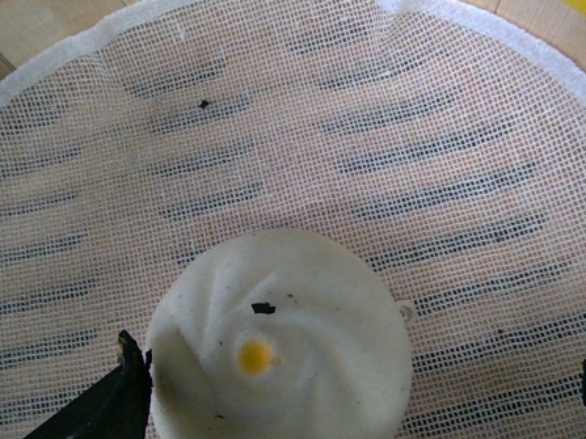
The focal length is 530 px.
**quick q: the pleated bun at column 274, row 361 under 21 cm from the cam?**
yes

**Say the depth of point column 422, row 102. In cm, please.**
14.3 cm

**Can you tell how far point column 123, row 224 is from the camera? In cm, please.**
14.2 cm

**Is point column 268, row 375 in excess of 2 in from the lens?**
yes

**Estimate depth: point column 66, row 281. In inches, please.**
5.4 in

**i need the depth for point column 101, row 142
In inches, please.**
5.9 in

